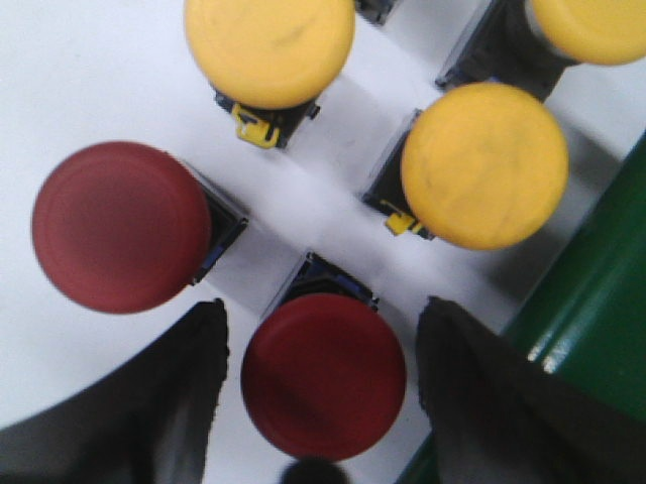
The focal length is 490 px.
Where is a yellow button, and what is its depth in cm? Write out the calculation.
Location: (486, 156)
Edge pixels: (448, 240), (522, 91)
Size in the image = sqrt((522 - 448)^2 + (240 - 91)^2) = 166 px
Physical size ≈ 3.8 cm
Distance from the camera = focal length * physical size / size in the image = 490 * 3.8 / 166 = 11.2 cm
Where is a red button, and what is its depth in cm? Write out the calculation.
Location: (122, 221)
Edge pixels: (32, 227), (210, 227)
Size in the image = 210 - 32 = 178 px
Physical size ≈ 3.8 cm
Distance from the camera = focal length * physical size / size in the image = 490 * 3.8 / 178 = 10.5 cm
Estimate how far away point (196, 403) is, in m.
0.100
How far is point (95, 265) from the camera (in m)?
0.109
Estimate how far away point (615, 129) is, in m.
0.191
